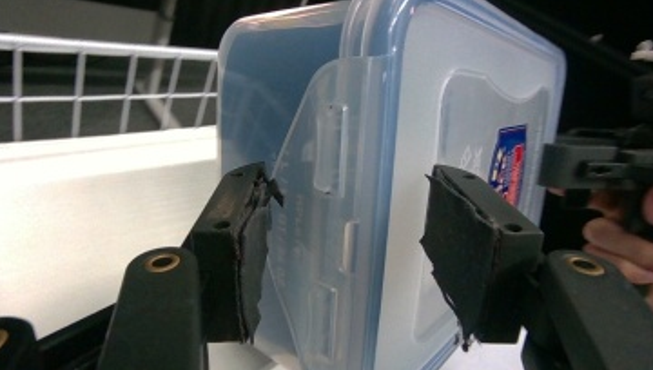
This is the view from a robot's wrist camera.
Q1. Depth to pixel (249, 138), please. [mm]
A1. Roughly 141 millimeters

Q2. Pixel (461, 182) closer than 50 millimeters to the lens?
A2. No

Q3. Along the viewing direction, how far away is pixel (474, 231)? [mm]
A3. Roughly 81 millimeters

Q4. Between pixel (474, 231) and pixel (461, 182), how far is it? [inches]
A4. Roughly 0.7 inches

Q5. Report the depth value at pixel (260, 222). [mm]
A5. Roughly 89 millimeters

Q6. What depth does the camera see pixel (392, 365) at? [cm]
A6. Roughly 12.9 centimeters

